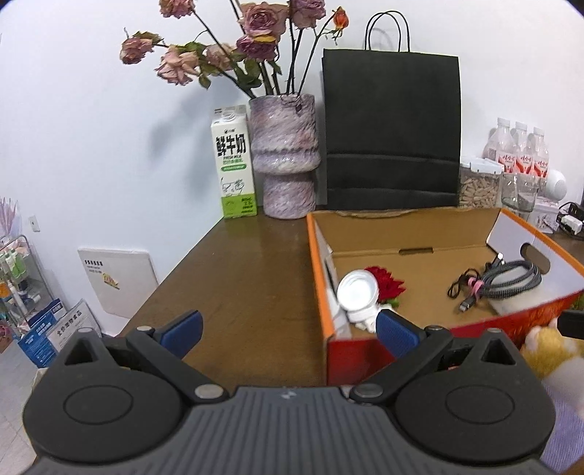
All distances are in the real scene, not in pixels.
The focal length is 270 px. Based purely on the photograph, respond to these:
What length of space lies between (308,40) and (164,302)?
1.839 feet

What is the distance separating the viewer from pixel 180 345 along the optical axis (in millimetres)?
109

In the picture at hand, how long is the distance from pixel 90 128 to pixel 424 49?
0.946 metres

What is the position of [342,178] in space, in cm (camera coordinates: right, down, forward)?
(9.5, -12.1, 48.0)

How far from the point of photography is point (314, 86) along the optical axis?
504mm

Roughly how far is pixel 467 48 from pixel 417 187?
14.64 inches

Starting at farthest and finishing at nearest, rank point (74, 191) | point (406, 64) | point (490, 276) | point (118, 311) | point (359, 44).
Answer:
1. point (118, 311)
2. point (74, 191)
3. point (359, 44)
4. point (406, 64)
5. point (490, 276)

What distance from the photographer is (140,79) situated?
21.61 inches

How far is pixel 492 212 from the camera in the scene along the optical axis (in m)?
0.351

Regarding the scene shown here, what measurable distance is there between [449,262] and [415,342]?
12.55 inches

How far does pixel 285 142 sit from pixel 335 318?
13.71 inches

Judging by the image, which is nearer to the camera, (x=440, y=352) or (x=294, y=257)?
(x=440, y=352)

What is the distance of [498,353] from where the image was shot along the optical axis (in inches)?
2.76

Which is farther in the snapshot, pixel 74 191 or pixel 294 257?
pixel 74 191

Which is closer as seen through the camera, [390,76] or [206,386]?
[206,386]

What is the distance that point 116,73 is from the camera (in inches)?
21.46

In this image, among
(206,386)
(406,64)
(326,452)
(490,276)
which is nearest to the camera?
(326,452)

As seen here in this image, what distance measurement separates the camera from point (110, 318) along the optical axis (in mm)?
1044

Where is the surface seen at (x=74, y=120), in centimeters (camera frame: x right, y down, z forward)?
(-72.3, -41.9, 62.8)

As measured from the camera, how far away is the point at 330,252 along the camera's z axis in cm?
37.5

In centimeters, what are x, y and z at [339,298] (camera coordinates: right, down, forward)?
(5.0, 5.3, 26.4)

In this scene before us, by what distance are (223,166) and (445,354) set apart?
0.518 metres

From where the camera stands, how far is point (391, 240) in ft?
1.236
